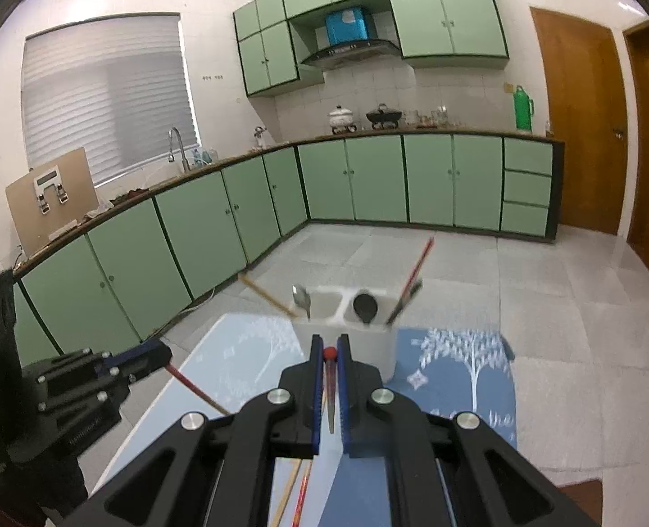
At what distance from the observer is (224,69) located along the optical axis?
2.02 meters

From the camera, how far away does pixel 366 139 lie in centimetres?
193.8

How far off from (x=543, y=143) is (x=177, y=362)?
2541 mm

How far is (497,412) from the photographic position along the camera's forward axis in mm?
284

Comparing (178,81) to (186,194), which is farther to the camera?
(178,81)

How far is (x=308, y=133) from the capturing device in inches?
106.45

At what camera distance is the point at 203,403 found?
0.39 meters

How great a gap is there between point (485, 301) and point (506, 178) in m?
0.95

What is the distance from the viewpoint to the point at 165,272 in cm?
139.2

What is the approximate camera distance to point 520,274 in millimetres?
1340

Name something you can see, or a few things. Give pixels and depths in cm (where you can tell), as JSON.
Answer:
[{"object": "spoon", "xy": [302, 299], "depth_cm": 40.4}, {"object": "red-ended chopstick", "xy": [330, 405]}]

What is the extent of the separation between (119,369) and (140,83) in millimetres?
2311

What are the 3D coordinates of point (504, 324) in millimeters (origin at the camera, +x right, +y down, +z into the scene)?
(826, 273, 1051)

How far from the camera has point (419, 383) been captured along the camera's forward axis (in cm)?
36.5

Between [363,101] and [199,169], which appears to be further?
[363,101]

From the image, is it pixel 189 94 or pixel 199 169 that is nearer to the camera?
pixel 199 169

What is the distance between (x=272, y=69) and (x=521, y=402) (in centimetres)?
289.7

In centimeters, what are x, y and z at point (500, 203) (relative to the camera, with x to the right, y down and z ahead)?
(124.6, -44.0, 164.2)
